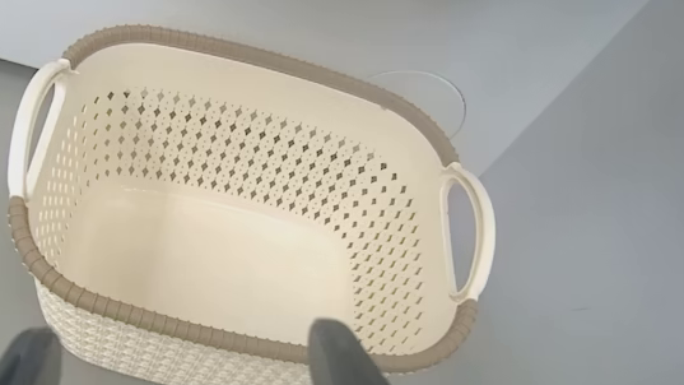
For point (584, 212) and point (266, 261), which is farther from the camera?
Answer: Point (584, 212)
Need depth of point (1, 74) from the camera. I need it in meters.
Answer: Approx. 0.486 metres
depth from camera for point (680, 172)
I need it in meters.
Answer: Approx. 0.761 metres
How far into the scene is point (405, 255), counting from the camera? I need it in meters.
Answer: Approx. 0.456 metres
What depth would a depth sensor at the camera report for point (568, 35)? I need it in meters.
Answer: Approx. 0.462 metres
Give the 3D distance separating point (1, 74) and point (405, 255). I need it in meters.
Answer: Approx. 0.362 metres
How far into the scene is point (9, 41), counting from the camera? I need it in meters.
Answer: Approx. 0.454 metres
